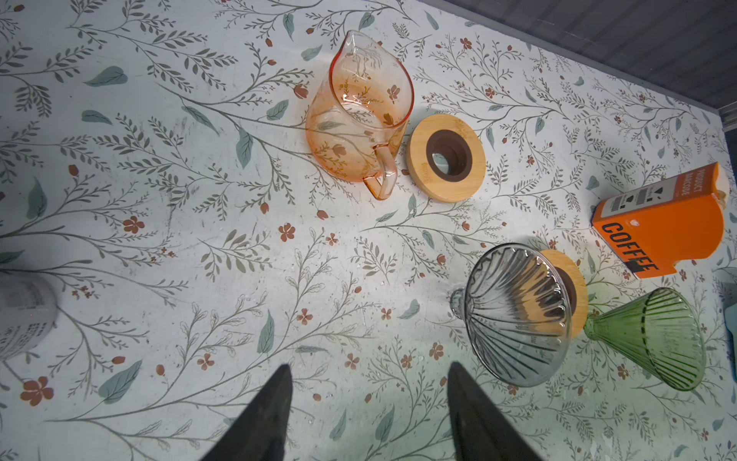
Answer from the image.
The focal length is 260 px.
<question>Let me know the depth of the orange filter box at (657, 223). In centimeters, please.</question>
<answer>32.1 centimetres</answer>
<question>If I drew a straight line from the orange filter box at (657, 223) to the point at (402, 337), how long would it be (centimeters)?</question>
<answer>34.5 centimetres</answer>
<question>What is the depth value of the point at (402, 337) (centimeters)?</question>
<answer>27.3 centimetres</answer>
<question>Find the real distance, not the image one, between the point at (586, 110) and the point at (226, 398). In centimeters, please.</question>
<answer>60.9 centimetres</answer>
